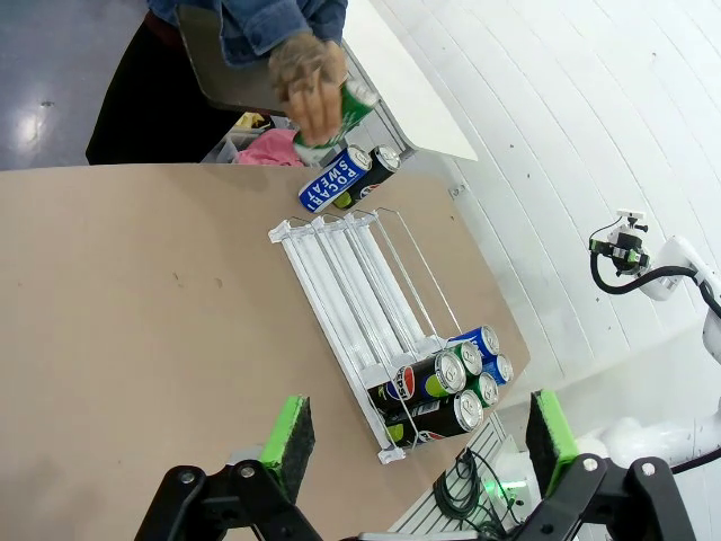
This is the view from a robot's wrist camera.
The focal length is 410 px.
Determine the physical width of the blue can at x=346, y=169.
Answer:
4.6 cm
